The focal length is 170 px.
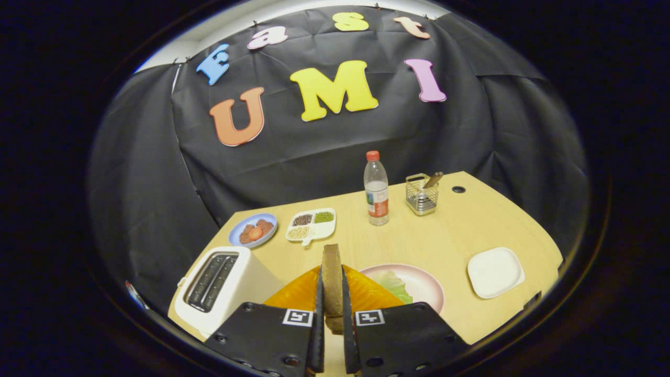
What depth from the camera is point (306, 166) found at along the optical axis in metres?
0.776

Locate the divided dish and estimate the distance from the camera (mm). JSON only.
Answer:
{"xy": [311, 225], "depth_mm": 537}

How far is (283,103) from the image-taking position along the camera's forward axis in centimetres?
65.0

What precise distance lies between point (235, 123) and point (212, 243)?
2.128 ft

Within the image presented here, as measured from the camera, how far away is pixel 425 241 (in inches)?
15.03

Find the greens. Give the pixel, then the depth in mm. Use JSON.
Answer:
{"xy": [394, 285], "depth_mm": 258}

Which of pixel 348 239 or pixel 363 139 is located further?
pixel 363 139

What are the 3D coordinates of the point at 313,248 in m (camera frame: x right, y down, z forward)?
(-0.074, 0.186, 0.452)

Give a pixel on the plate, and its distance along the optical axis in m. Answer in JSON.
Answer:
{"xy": [419, 285], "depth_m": 0.253}

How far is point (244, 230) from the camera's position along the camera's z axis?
0.545 metres

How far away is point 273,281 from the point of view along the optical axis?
24.9 centimetres

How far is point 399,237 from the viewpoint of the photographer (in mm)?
423

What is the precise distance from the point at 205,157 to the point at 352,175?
798mm

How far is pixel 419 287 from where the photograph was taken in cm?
24.9

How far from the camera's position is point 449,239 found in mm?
359

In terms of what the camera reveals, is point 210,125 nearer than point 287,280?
No

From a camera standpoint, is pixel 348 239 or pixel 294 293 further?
pixel 348 239

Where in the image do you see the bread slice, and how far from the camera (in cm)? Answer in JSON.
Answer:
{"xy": [332, 280], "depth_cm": 10.9}

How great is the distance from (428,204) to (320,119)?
1.975ft

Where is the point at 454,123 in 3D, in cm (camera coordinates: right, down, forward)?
(62.8, -42.7, 68.6)
